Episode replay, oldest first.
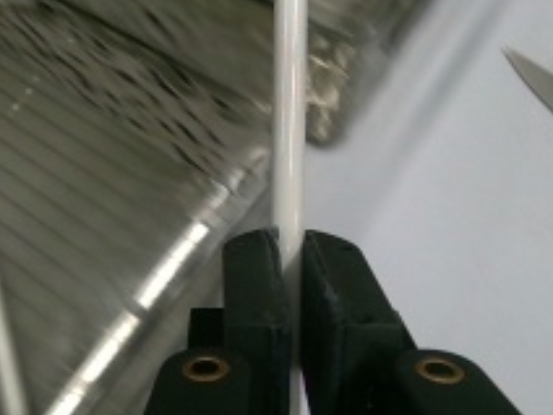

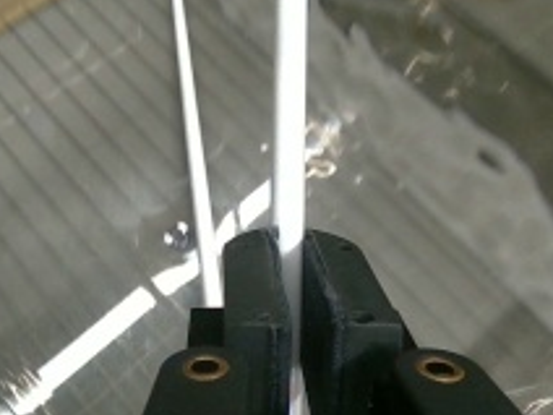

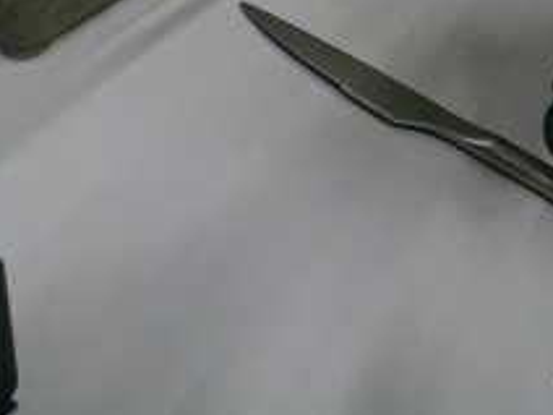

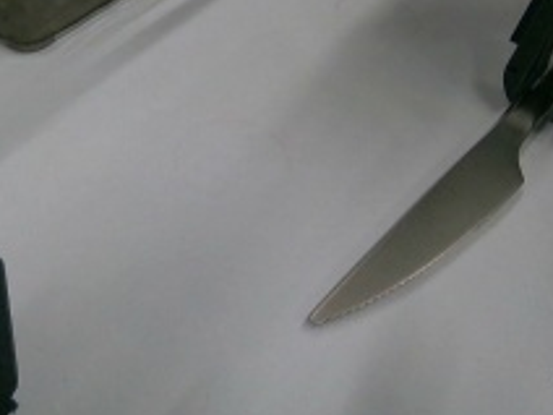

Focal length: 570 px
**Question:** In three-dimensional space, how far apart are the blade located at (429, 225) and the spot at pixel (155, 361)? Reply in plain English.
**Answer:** 0.097 metres

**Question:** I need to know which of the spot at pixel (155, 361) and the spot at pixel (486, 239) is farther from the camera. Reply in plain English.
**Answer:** The spot at pixel (486, 239) is deeper.

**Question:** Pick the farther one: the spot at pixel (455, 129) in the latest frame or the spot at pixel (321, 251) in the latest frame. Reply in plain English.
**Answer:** The spot at pixel (455, 129) in the latest frame is farther.

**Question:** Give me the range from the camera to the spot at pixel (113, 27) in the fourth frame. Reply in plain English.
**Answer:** 0.236 metres, roughly.

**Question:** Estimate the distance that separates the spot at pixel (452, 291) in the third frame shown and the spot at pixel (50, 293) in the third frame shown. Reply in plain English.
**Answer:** About 0.117 metres, straight-line.

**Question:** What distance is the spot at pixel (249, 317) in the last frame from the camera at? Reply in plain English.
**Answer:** The camera is 0.155 metres from the spot at pixel (249, 317) in the last frame.

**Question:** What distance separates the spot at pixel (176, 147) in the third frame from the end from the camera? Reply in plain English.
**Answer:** Maybe 0.206 metres.

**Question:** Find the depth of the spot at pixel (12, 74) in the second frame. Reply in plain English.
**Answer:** 0.211 metres or so.

